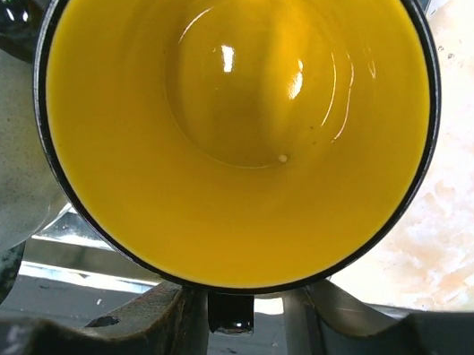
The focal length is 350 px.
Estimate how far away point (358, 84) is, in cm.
10.7
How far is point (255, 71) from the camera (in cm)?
12.7
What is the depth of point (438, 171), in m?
0.171
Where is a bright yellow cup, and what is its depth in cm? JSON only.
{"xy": [240, 136], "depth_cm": 13.6}
